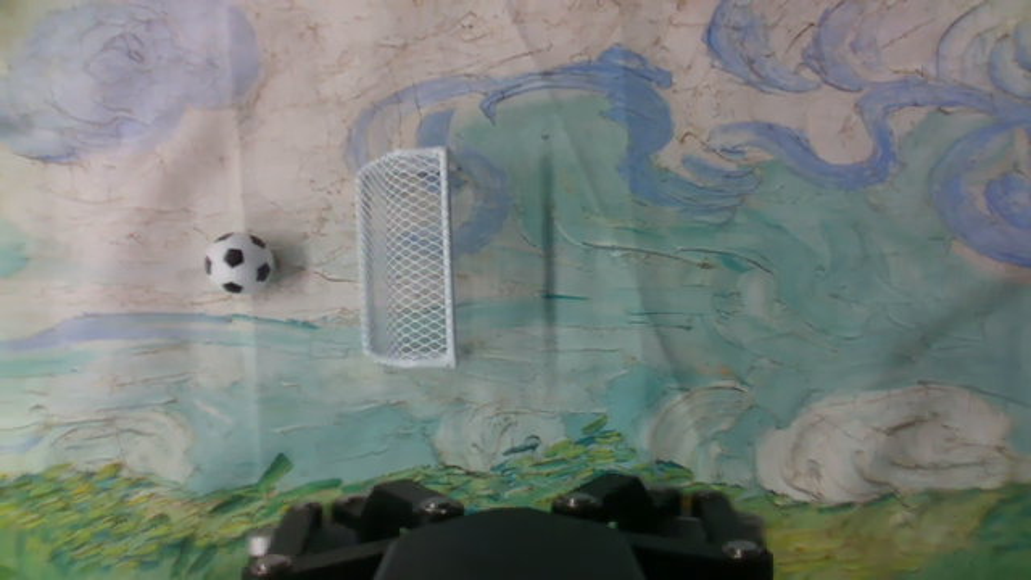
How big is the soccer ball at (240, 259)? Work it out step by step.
True size ≈ 3.1 cm
Edge pixels: (240, 234), (240, 292)
Size in pixels = 292 - 234 = 58 px
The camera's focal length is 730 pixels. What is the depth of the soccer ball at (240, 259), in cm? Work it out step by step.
Distance = focal length · true size / size in pixels = 730 · 3.1 / 58 = 39.0 cm
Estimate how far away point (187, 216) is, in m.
0.424
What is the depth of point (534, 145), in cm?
42.3
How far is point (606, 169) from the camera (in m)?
0.422
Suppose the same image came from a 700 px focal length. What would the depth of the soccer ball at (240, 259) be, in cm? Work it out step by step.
Distance = focal length · true size / size in pixels = 700 · 3.1 / 58 = 37.4 cm
